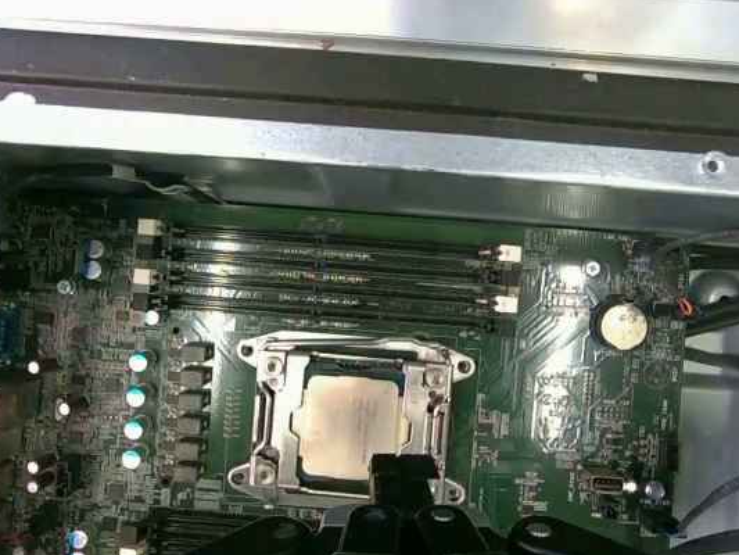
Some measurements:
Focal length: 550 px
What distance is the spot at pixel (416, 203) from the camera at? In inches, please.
~8.4 inches

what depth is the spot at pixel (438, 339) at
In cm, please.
~24.3 centimetres

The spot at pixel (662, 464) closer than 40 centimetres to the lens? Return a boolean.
true

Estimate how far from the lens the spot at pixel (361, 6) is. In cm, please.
~26.4 centimetres

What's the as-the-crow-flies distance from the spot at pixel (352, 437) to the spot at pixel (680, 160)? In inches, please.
~7.0 inches

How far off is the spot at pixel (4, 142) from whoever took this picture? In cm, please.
~9.2 centimetres

